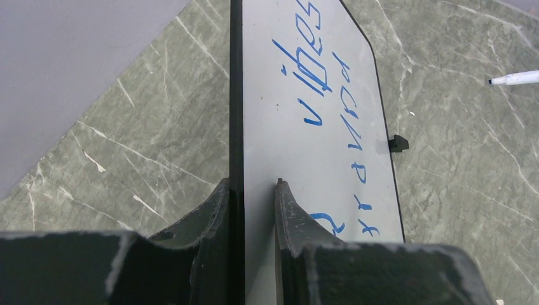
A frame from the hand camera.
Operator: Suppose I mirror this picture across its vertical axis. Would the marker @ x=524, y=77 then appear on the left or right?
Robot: Left.
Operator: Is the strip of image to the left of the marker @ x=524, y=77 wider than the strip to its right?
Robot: Yes.
